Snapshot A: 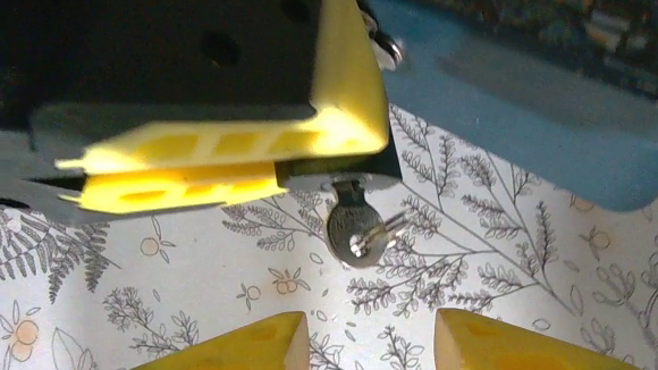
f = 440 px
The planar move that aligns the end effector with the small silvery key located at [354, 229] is 0.4 centimeters to the left and 1.4 centimeters up.
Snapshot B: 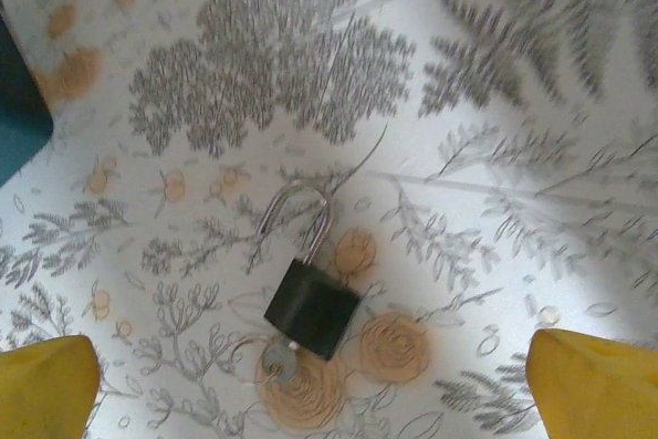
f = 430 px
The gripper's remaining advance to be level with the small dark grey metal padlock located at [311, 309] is 6.2 centimeters.
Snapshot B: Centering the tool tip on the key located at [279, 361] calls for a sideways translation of 1.2 centimeters to the left.
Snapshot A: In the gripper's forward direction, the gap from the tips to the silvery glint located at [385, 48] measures 4.3 centimeters.
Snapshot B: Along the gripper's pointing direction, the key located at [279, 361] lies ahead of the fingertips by 6.3 centimeters.
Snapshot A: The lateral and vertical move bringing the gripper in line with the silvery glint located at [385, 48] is 0.4 centimeters to the right and 5.1 centimeters up.
